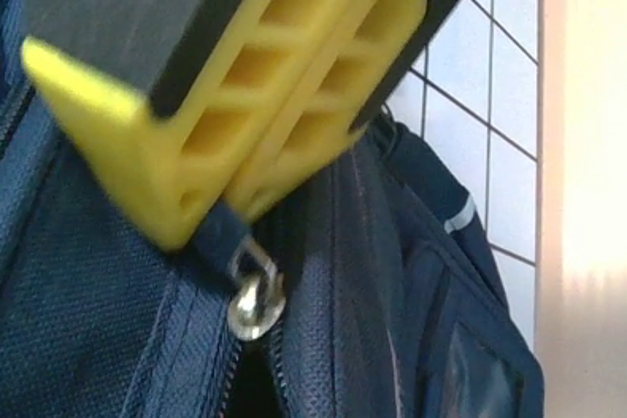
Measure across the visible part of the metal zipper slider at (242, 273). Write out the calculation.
Physical size ~ 2.3 cm
Endpoints: (213, 207), (267, 329)
Size in the image = sqrt((267 - 213)**2 + (329 - 207)**2) = 133 px
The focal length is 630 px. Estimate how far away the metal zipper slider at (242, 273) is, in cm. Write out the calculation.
Depth = focal length * physical size / size in the image = 630 * 2.3 / 133 = 10.9 cm
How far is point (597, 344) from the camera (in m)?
0.550
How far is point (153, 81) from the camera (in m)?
0.078
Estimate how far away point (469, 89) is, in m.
0.498
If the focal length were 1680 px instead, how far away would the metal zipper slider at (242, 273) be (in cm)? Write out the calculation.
Depth = focal length * physical size / size in the image = 1680 * 2.3 / 133 = 29.1 cm
